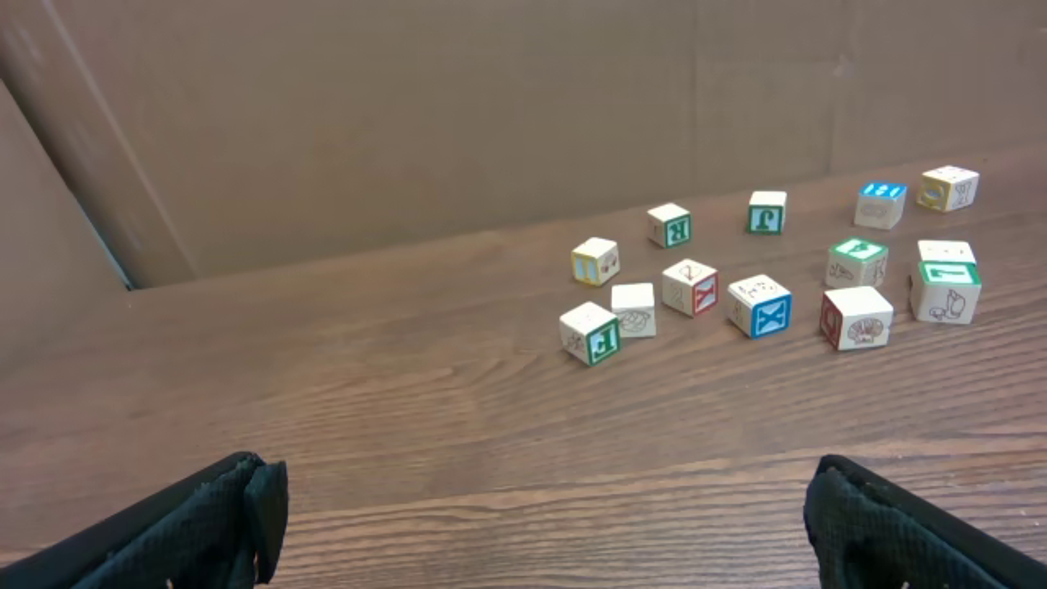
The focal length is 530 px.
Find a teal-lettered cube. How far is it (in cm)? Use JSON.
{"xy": [764, 223], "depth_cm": 49.7}
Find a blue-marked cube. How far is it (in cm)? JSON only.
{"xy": [761, 300], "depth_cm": 36.3}
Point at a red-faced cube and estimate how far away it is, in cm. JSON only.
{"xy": [689, 278], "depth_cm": 40.0}
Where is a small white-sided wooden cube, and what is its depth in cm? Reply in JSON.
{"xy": [856, 308], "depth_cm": 33.7}
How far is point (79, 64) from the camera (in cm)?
58.1
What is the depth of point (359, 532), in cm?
29.3
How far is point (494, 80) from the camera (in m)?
0.562
